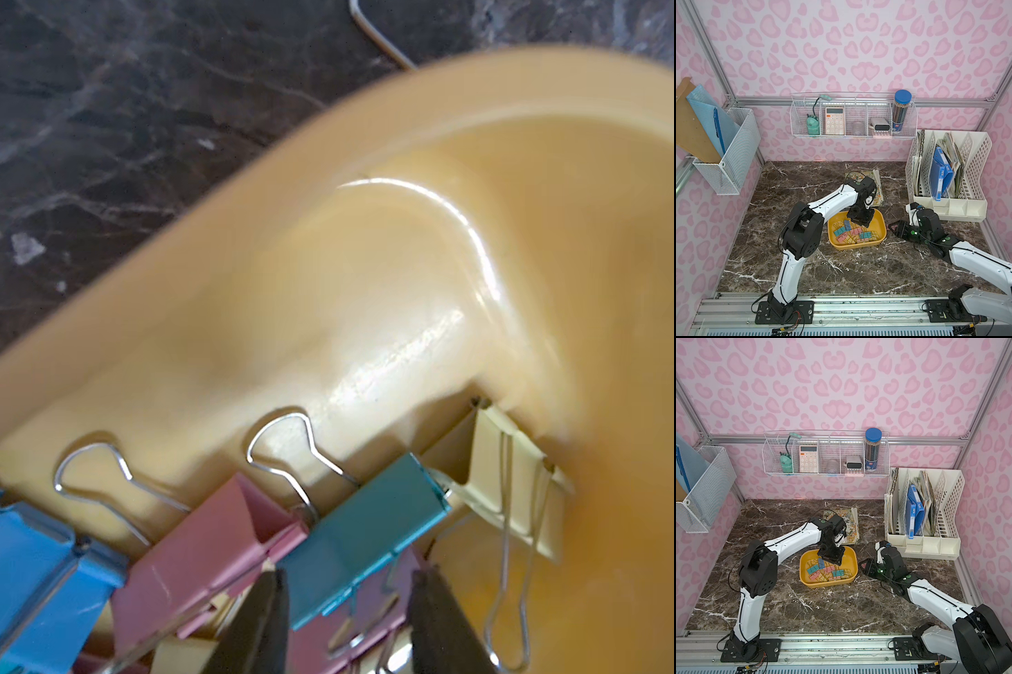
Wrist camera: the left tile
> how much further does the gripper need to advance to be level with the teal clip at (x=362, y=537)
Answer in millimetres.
Looks like 28 mm.
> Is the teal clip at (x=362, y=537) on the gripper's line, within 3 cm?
Yes.
